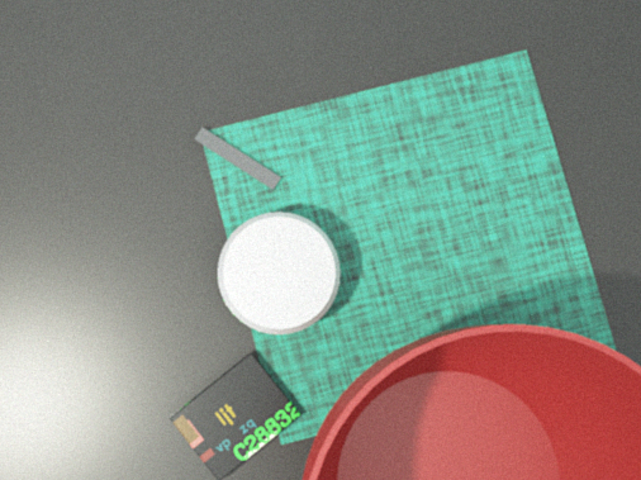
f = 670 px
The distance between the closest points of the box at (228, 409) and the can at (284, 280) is 0.7 inches.
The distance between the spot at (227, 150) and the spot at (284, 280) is 4.4 inches.
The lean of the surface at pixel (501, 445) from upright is 90°.
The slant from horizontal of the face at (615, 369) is 87°.
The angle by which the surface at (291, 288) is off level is 0°.
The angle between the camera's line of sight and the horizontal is 81°.
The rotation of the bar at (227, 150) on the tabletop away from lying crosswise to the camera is 32°.
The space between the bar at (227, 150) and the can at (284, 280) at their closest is 0.8 inches.
